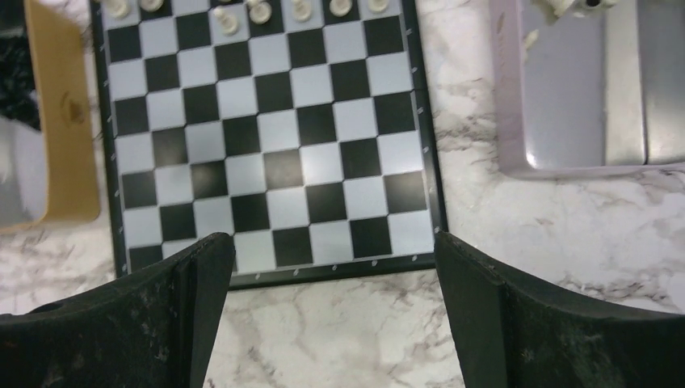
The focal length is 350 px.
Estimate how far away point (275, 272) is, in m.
0.285
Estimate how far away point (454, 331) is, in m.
0.124
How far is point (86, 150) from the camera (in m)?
0.308
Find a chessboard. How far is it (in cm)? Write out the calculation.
Position in the image: (270, 137)
Edges: (105, 150), (431, 119)
Size in the image = √((431 − 105)² + (150 − 119)²) = 327 px
Physical size ≈ 27.8 cm
Depth = focal length × physical size / size in the image = 350 × 27.8 / 327 = 29.8 cm
